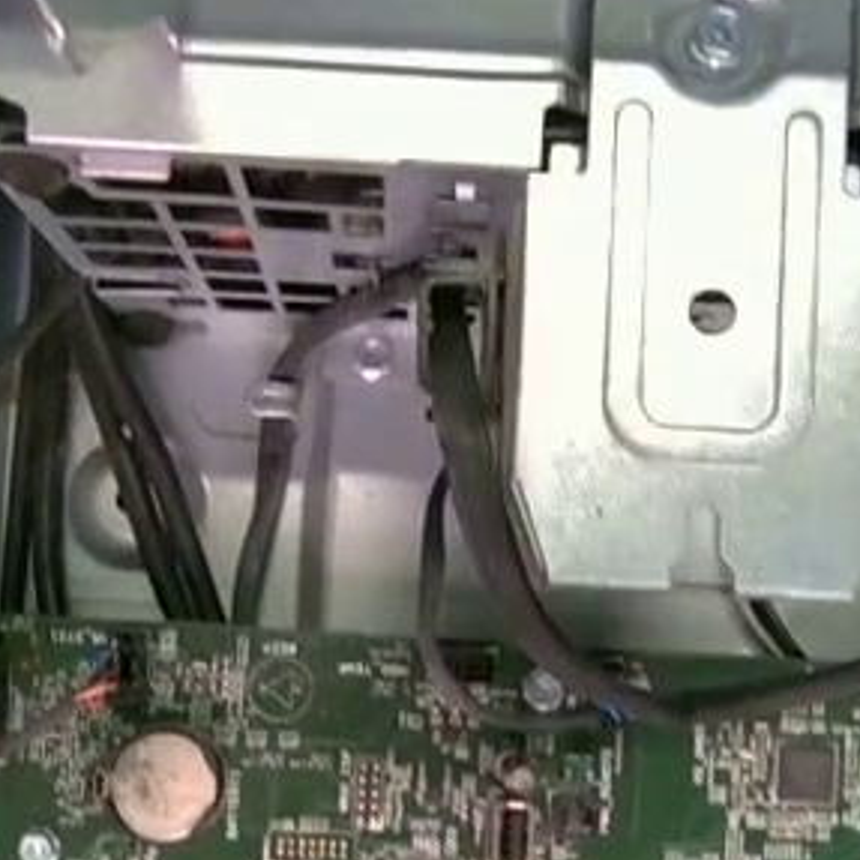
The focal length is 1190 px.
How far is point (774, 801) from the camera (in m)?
0.229
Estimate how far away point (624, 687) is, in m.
0.192
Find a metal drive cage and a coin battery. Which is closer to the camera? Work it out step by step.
Metal drive cage: pixel (705, 277), depth ≈ 15.0 cm
Coin battery: pixel (163, 783), depth ≈ 22.1 cm
Compare the depths: 15.0 < 22.1
Answer: metal drive cage
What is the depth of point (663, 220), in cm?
15.0
